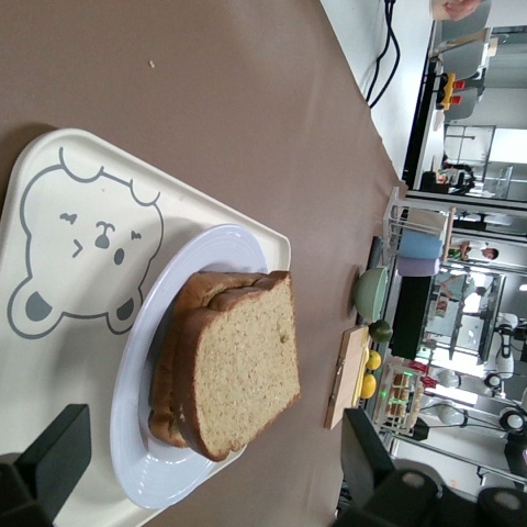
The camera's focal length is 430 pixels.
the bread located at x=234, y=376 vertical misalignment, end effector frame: 1.0 inches down.
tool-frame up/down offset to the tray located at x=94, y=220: 3.3 inches up.
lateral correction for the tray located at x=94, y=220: Left.
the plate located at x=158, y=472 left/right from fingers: 2.1 inches left.
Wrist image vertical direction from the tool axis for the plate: Down.
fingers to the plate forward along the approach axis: 5.4 inches.
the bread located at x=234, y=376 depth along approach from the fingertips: 5.2 inches.
